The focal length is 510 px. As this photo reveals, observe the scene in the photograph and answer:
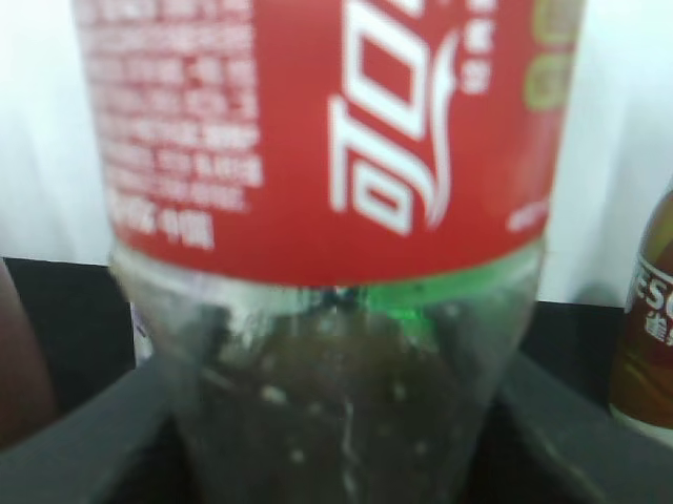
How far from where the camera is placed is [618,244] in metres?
0.296

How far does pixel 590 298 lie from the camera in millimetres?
308

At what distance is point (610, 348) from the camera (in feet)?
0.856

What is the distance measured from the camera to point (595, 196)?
28.7cm

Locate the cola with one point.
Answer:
(327, 210)

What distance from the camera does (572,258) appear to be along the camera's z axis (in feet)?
0.993

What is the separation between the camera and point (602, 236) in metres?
0.296

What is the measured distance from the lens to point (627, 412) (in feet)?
0.652

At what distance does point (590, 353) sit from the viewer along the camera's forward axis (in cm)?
25.7
